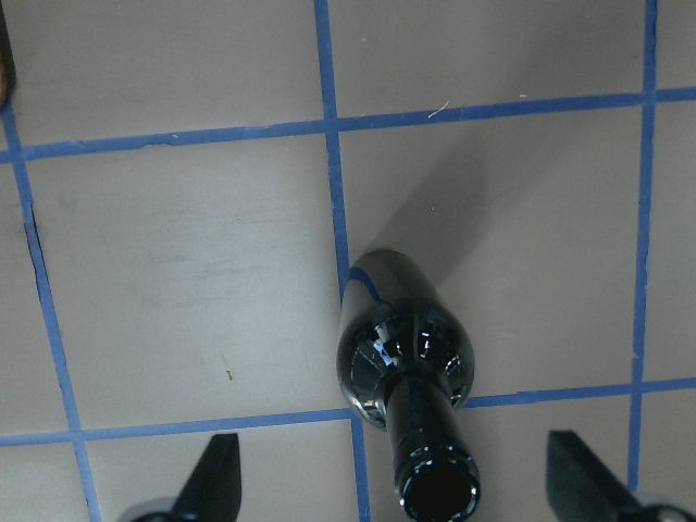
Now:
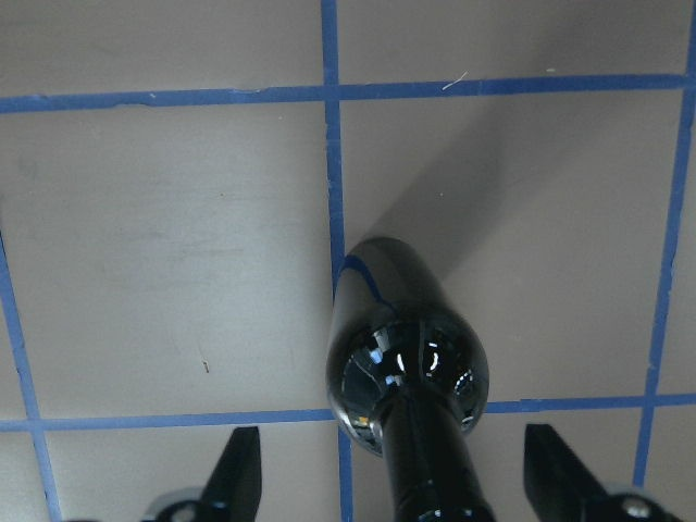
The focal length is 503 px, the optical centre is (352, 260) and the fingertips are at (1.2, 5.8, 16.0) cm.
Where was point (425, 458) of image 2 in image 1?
[417, 417]
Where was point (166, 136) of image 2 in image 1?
[188, 170]
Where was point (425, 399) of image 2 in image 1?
[418, 375]
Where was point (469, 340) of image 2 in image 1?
[457, 332]
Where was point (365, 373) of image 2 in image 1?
[370, 362]
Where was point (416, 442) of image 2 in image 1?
[409, 405]
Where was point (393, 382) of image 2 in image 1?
[391, 363]
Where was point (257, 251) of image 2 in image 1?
[271, 268]
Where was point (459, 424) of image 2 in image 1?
[448, 398]
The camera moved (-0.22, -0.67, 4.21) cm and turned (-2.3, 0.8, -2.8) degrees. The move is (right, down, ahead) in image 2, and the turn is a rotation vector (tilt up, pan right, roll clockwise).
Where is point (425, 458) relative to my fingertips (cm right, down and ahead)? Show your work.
Match in image 1: (417, 417)
Lens distortion: small
Corrected for the turn = (417, 417) rotated by (2.3, -0.8, 2.8) degrees = (402, 398)
Shift in y = 398 - 458 = -60 px
Pixels from centre = 398 - 260 = 138 px
Depth = (focal length × move down - pixels from centre × move ahead) / shift = (503 × (-0.67) - 138 × 4.21) / (-60) = (-337.01 - 580.98) / (-60) = -917.99 / (-60) = 15.3 cm
Right of the camera = (x - centre x) × depth / focal length = (425 - 352) × 15.3 / 503 = 2.2 cm
Down from the camera = (y - centre y) × depth / focal length = (458 - 260) × 15.3 / 503 = 6.0 cm
Offset = (right, down, depth) - fingertips = (2.2, 6.0, 15.3) - (1.2, 5.8, 16.0) = (1.0, 0.2, -0.7) cm
Between the fingers? yes
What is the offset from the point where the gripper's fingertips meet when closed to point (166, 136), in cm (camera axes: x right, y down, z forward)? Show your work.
Match in image 1: (188, 170)
Lens distortion: small
Corrected for the turn = (188, 170) rotated by (2.3, -0.8, 2.8) degrees = (184, 140)
Shift in x = 184 - 166 = 18 px
Pixels from centre = 184 - 352 = -168 px
Depth = (focal length × move right - pixels from centre × move ahead) / shift = (503 × (-0.22) - (-168) × 4.21) / 18 = (-110.66 - (-707.28)) / 18 = 596.62 / 18 = 33.1 cm
Right of the camera = (x - centre x) × depth / focal length = (166 - 352) × 33.1 / 503 = -12.2 cm
Down from the camera = (y - centre y) × depth / focal length = (136 - 260) × 33.1 / 503 = -8.2 cm
Offset = (right, down, depth) - fingertips = (-12.2, -8.2, 33.1) - (1.2, 5.8, 16.0) = (-13.4, -14.0, 17.1) cm
Between the fingers? no
